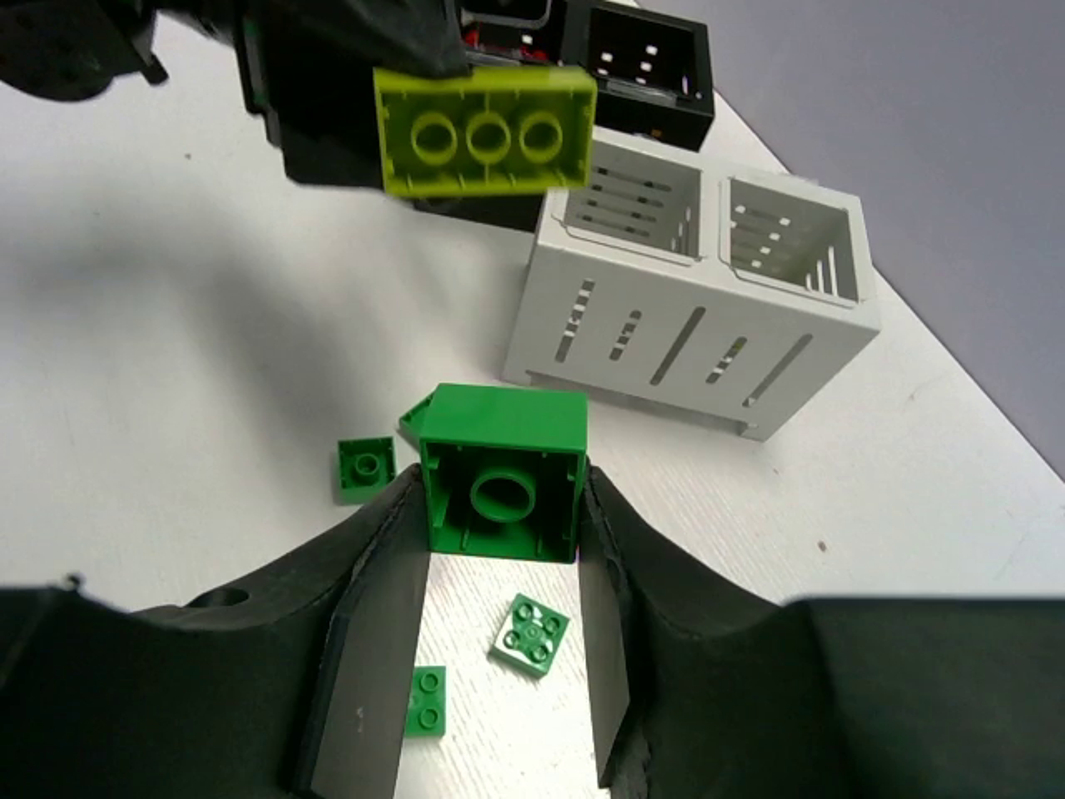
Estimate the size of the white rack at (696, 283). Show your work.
Real size ≈ 18.8 cm
Edges: (532, 249), (877, 332)
Size in pixels = √((877 - 532)² + (332 - 249)²) = 355 px
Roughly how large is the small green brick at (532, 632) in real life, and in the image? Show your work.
Real size ≈ 3.4 cm
Edges: (516, 666), (545, 606)
Size in pixels = √((545 - 516)² + (666 - 606)²) = 67 px
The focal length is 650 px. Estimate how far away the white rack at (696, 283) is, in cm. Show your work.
Depth = focal length × real size / size in pixels = 650 × 18.8 / 355 = 34.4 cm
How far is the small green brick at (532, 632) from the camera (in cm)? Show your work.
Depth = focal length × real size / size in pixels = 650 × 3.4 / 67 = 33.0 cm
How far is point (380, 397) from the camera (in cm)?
41.5
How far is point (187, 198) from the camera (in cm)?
46.6
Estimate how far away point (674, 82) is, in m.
0.48
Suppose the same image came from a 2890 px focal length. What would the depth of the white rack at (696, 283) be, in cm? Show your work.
Depth = focal length × real size / size in pixels = 2890 × 18.8 / 355 = 153.0 cm
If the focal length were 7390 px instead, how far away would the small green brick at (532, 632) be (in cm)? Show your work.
Depth = focal length × real size / size in pixels = 7390 × 3.4 / 67 = 375.0 cm
